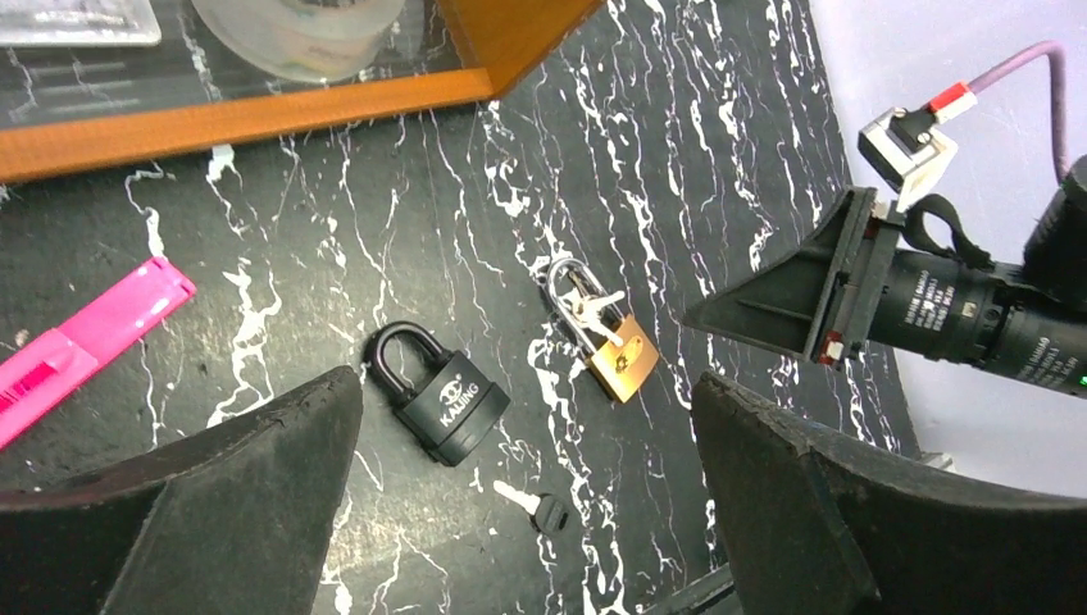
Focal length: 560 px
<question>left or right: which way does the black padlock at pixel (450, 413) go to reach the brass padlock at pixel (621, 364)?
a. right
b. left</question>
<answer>a</answer>
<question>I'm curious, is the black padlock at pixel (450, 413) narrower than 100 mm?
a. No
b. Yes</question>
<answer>b</answer>
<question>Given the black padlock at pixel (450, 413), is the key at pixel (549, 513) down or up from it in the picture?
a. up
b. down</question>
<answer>b</answer>
